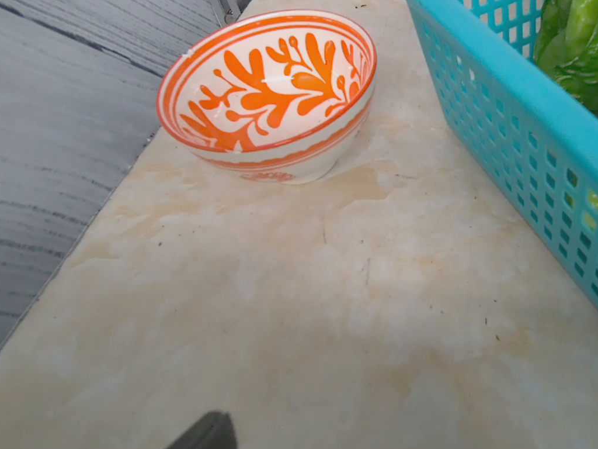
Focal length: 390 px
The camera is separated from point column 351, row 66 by 230 millimetres.
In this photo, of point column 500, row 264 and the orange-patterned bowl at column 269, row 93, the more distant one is the orange-patterned bowl at column 269, row 93.
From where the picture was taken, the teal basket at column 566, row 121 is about 86 millimetres away.
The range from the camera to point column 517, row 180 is 159 millimetres.
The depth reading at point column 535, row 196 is 147 millimetres.
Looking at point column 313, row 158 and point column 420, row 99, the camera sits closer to point column 313, row 158.
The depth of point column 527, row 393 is 142 millimetres.
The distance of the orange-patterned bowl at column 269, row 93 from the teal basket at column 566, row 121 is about 201 millimetres.
